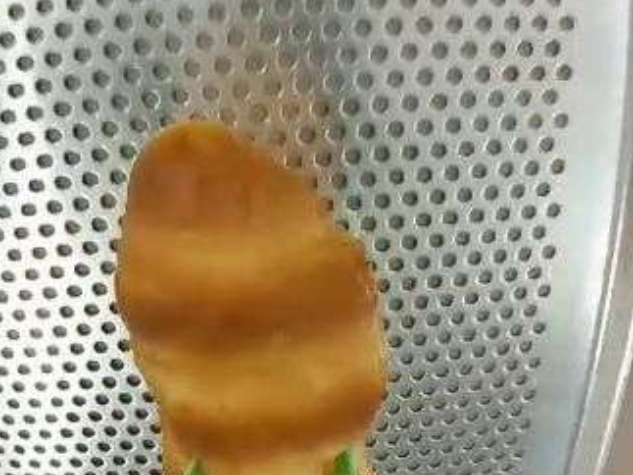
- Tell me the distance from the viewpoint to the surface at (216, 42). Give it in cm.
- Maybe 17.7 centimetres.
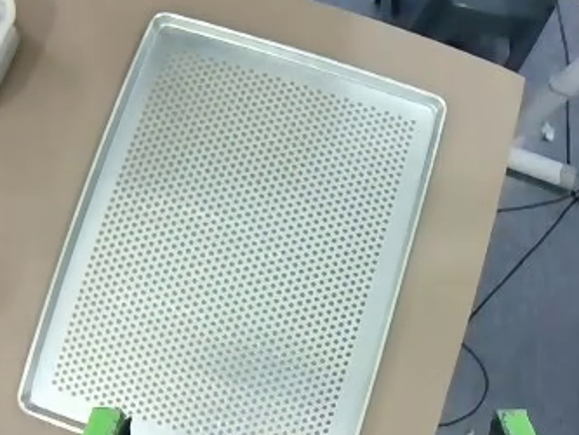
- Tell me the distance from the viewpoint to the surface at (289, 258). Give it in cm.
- Maybe 57.7 centimetres.
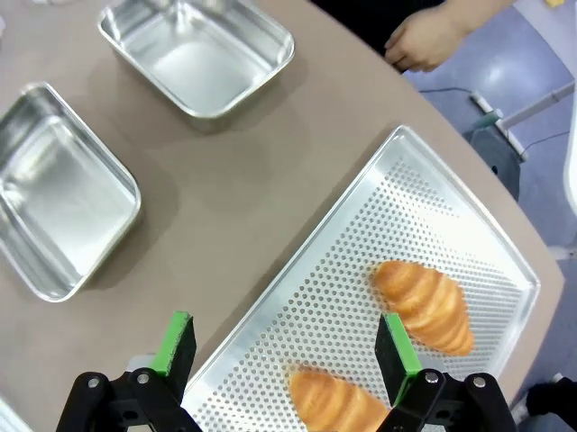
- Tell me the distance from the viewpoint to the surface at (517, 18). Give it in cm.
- Maybe 193.5 centimetres.
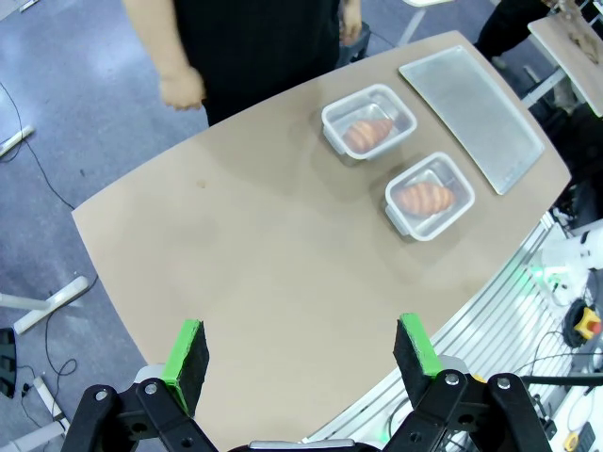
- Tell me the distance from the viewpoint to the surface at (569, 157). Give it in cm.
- Maybe 161.4 centimetres.
